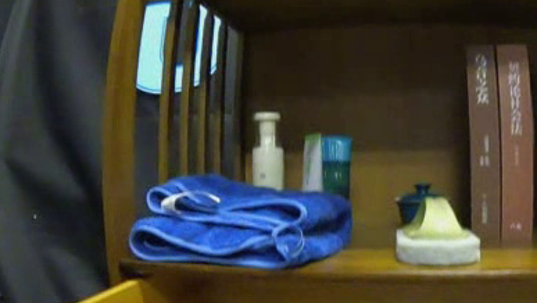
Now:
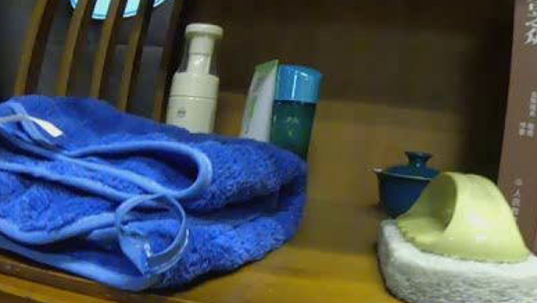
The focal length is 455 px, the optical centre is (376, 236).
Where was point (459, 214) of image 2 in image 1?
[427, 220]
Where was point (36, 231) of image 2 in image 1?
[223, 248]
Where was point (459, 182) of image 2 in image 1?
[428, 203]
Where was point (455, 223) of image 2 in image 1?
[425, 224]
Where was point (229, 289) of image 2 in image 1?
[320, 268]
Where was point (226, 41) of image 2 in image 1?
[282, 121]
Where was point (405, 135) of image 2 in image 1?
[415, 170]
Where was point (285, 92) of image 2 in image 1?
[329, 155]
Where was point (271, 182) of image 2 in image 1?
[333, 214]
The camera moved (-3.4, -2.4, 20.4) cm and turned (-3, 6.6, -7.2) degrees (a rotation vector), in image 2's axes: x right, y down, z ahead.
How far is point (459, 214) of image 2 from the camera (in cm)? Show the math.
Match in image 1: (427, 220)
Lens distortion: small
With the camera's turn undone = (427, 220) rotated by (3, -6.6, 7.2) degrees = (378, 200)
Shift in x = 378 - 459 = -81 px
Pixels from centre = 378 - 376 = 2 px
Depth = (focal length * move right - pixels from centre * move ahead) / shift = (455 * (-3.4) - 2 * 20.4) / (-81) = (-1547 - 40.8) / (-81) = -1587.8 / (-81) = 19.6 cm
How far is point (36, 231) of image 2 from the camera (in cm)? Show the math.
Match in image 1: (223, 248)
Lens distortion: too large to triangulate
Estimated depth: about 14.4 cm
